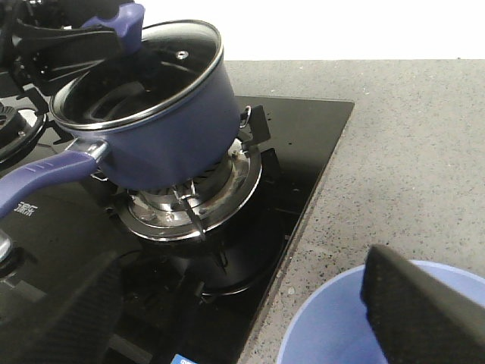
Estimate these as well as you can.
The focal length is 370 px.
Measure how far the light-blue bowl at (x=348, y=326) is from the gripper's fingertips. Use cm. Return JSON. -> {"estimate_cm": 16.6}
